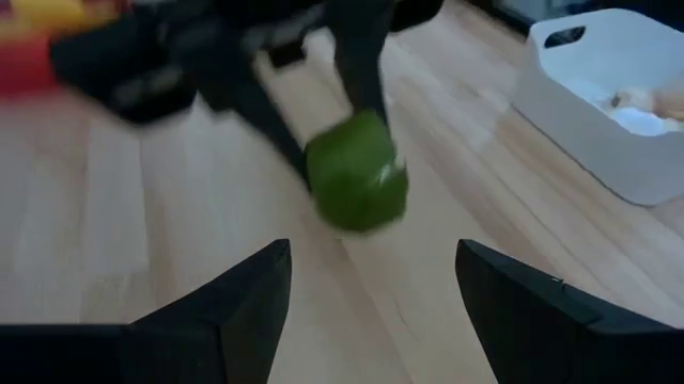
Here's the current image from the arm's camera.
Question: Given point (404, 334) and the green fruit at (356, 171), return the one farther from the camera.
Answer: It's point (404, 334).

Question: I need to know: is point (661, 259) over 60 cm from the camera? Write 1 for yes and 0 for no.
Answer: 0

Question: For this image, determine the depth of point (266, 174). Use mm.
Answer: About 317 mm from the camera.

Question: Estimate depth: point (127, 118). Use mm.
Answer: I'd estimate 174 mm.

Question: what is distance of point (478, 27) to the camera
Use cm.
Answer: 52 cm or so.

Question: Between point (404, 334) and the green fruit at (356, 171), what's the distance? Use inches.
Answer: The distance is about 5 in.

